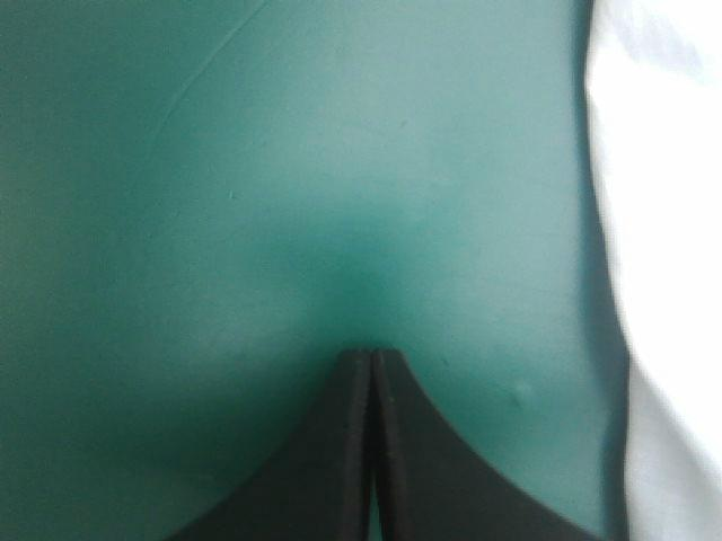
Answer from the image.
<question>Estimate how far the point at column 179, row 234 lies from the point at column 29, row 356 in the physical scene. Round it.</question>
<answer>4 centimetres</answer>
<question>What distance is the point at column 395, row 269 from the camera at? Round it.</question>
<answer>12 centimetres</answer>
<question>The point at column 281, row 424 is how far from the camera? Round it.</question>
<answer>12 centimetres</answer>
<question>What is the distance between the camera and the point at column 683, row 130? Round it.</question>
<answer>12 centimetres</answer>
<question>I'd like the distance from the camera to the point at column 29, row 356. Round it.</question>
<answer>12 centimetres</answer>
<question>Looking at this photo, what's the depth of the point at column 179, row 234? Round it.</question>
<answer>12 centimetres</answer>
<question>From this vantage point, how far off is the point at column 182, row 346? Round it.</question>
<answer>12 centimetres</answer>
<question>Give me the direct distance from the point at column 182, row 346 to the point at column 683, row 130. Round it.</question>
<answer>12 centimetres</answer>
